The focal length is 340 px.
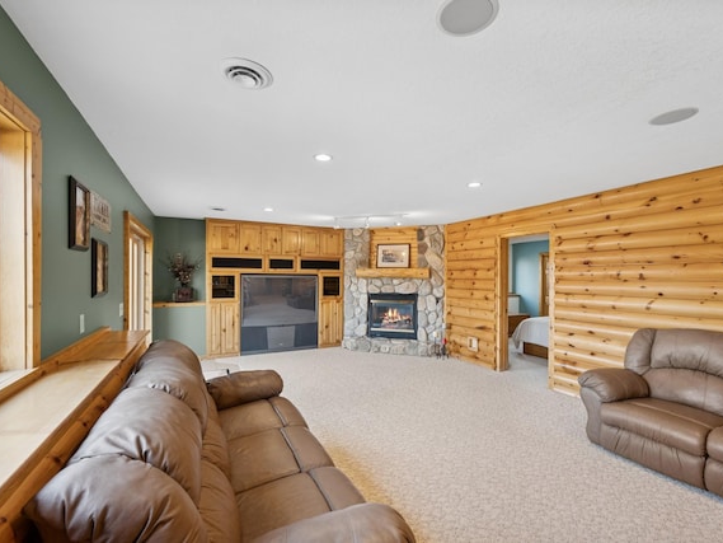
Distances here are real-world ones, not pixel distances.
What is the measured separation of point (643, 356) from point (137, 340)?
4115mm

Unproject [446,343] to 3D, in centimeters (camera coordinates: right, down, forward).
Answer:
(152, 129, 597)

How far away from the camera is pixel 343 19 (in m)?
1.28

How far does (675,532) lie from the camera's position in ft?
6.02

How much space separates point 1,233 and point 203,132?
1.28 m

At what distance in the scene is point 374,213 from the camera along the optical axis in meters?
5.10

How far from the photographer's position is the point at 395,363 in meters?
5.51

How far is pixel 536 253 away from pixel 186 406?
8.05 meters

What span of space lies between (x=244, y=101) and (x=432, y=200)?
9.11 ft

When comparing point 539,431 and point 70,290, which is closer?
point 70,290

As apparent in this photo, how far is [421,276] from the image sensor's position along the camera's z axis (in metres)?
6.10

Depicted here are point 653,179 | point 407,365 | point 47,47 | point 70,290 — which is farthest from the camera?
point 407,365

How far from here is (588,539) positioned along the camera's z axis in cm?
180

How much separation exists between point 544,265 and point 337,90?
7.37 meters

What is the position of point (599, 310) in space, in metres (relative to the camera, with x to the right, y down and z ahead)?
(2.65, 0.44, 3.69)

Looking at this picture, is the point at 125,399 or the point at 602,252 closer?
the point at 125,399

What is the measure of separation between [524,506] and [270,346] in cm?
485

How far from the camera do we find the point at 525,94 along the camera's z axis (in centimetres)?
175

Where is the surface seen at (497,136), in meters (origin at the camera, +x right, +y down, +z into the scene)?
(0.93, -0.92, 2.29)

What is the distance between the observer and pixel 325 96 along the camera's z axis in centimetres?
182

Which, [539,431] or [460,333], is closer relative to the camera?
[539,431]

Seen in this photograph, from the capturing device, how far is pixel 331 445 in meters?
2.86

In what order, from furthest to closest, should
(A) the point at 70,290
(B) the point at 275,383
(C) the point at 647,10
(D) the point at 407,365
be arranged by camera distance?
1. (D) the point at 407,365
2. (B) the point at 275,383
3. (A) the point at 70,290
4. (C) the point at 647,10
